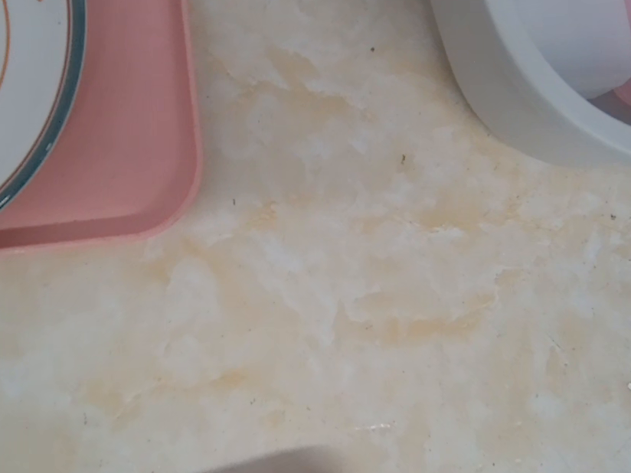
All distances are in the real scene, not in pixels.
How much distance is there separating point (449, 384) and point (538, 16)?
170 mm

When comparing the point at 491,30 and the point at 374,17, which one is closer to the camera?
the point at 491,30

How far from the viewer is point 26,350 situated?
22.9cm

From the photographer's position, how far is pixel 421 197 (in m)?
0.258

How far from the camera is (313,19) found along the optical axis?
0.260 meters

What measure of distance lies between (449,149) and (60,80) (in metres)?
0.184

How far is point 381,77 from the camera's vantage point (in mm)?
262

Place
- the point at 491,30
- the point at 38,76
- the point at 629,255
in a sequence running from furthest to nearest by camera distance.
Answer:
the point at 629,255 > the point at 38,76 > the point at 491,30

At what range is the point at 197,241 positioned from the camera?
0.796 ft

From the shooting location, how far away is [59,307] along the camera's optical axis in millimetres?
232

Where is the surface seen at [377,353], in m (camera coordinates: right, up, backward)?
(0.030, -0.053, -0.248)

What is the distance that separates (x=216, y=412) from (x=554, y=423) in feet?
0.538

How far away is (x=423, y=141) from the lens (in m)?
0.261

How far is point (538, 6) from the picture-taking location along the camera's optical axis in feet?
0.792

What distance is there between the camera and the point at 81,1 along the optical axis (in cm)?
21.8

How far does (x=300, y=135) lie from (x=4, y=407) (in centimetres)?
17.6

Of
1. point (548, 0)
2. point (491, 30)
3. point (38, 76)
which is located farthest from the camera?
point (548, 0)

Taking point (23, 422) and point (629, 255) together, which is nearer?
point (23, 422)

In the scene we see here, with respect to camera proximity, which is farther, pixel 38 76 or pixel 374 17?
pixel 374 17

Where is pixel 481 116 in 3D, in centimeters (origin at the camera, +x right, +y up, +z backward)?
(8.0, 5.4, -24.5)

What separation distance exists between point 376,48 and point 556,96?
4.42 inches

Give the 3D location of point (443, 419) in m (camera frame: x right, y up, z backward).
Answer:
(0.062, -0.082, -0.248)
